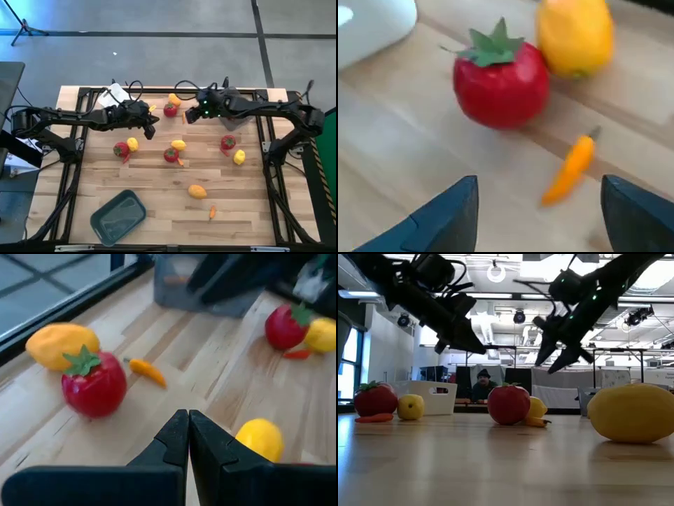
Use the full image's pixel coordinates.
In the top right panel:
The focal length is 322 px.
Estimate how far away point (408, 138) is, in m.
0.283
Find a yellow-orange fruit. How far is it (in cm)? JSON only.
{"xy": [574, 23], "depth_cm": 20.8}
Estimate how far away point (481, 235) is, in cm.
23.5
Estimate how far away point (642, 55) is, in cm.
24.3
